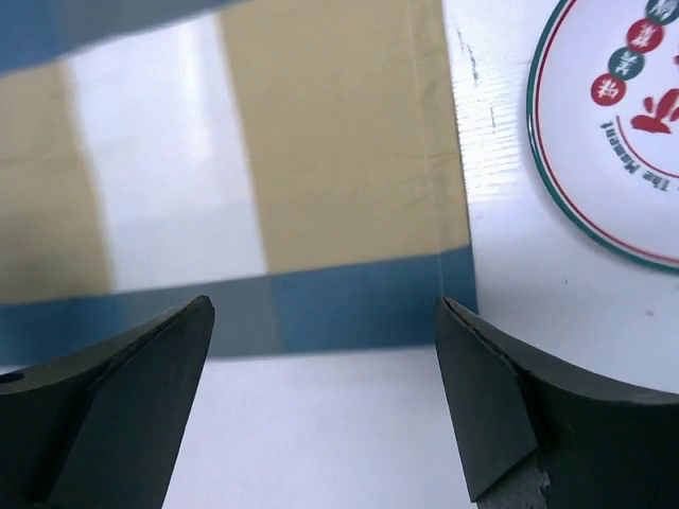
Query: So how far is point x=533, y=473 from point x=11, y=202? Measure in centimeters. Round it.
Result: 45 centimeters
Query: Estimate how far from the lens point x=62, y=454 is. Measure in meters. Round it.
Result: 0.07 meters
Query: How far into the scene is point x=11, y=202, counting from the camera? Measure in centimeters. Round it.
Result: 37 centimeters
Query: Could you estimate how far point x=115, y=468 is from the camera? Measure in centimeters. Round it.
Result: 9 centimeters
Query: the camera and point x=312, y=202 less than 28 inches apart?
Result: Yep
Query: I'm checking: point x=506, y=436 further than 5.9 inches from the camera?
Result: Nope
